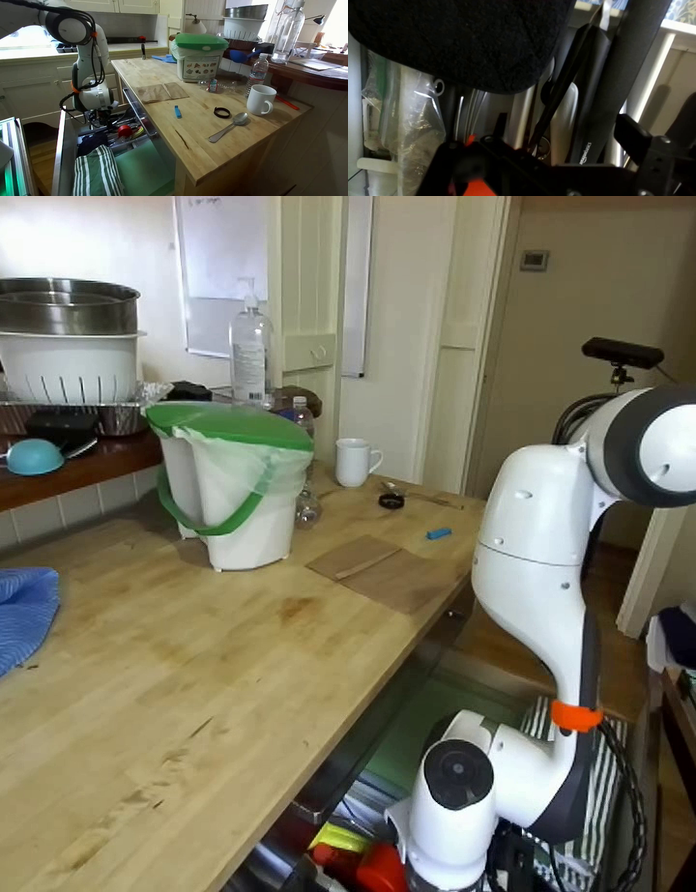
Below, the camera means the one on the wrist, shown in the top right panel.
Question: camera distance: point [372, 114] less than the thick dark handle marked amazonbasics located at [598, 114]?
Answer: no

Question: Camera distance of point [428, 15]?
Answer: 13.0 cm

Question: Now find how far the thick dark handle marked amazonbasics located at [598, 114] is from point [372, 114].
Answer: 24.1 cm

